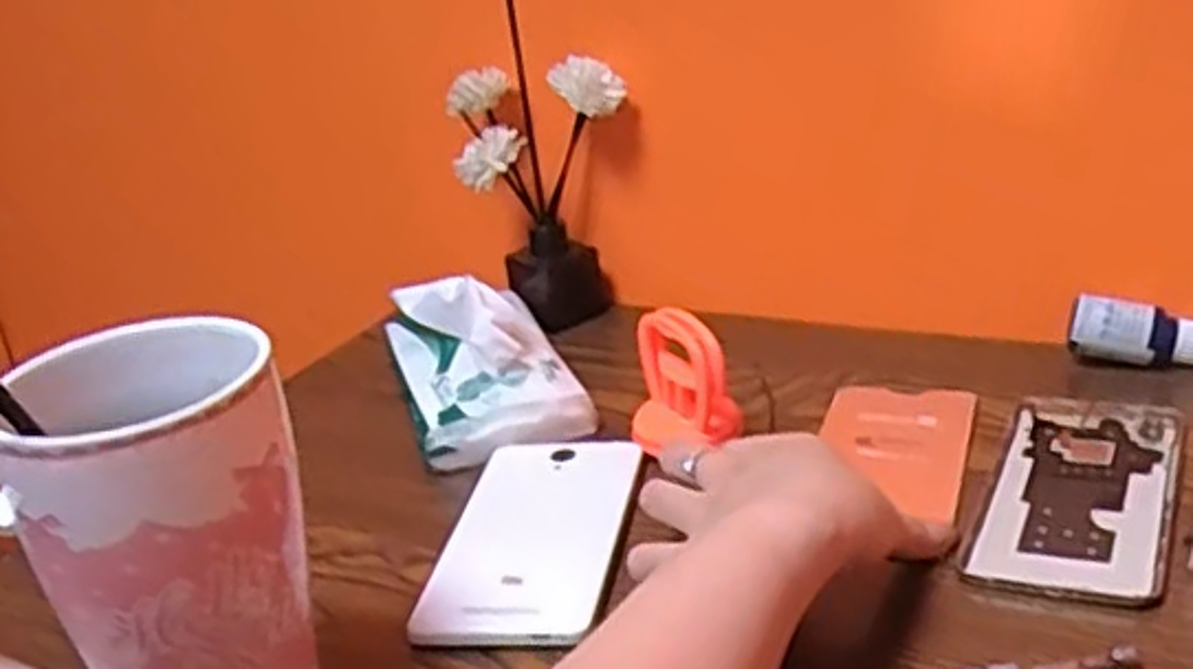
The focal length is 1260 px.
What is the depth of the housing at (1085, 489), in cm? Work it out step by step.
Edges: (966, 549), (1167, 573)
Real size across the view ~ 8.8 cm
Size in pixels = sqrt((1167 - 966)**2 + (573 - 549)**2) = 202 px
Distance from the camera = focal length * real size / size in pixels = 1260 * 8.8 / 202 = 54.9 cm
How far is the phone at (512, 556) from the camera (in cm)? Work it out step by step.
Edges: (409, 641), (642, 449)
Real size across the view ~ 13.3 cm
Size in pixels = sqrt((642 - 409)**2 + (641 - 449)**2) = 302 px
Distance from the camera = focal length * real size / size in pixels = 1260 * 13.3 / 302 = 55.5 cm
